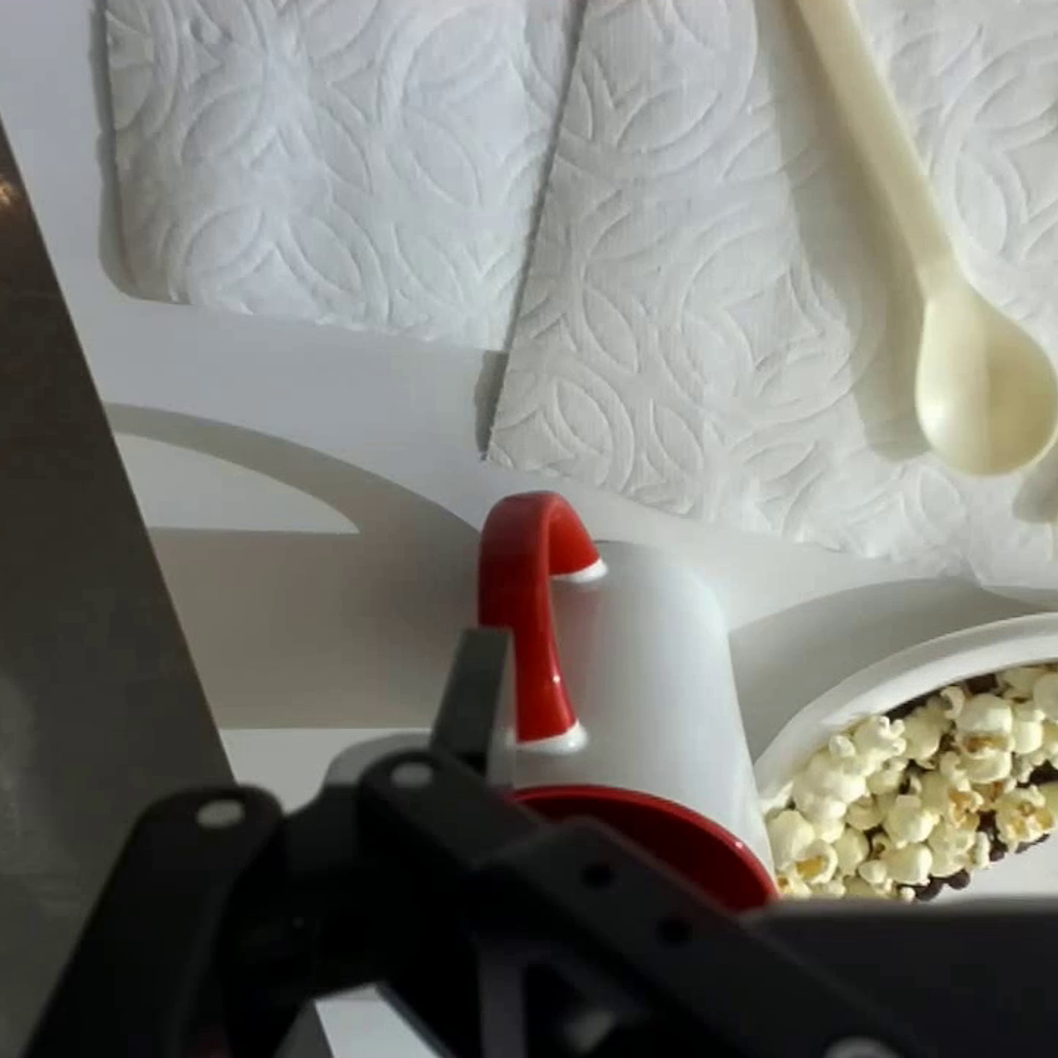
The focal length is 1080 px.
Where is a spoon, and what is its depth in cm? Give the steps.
Location: (986, 384)
Endpoints: (824, 72), (1021, 466)
Apparent size = √((1021 - 824)² + (466 - 72)²) = 441 px
Actual size ≈ 11.2 cm
Distance from the camera = focal length · actual size / apparent size = 1080 · 11.2 / 441 = 27.4 cm
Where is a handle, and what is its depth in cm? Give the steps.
Location: (535, 541)
Endpoints: (520, 745), (549, 492)
Apparent size = √((549 - 520)² + (745 - 492)²) = 255 px
Actual size ≈ 5.8 cm
Distance from the camera = focal length · actual size / apparent size = 1080 · 5.8 / 255 = 24.6 cm
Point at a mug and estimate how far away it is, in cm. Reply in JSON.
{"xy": [634, 761], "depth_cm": 22.7}
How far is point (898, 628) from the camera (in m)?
0.32
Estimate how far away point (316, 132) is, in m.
0.26
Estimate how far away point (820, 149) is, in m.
0.25
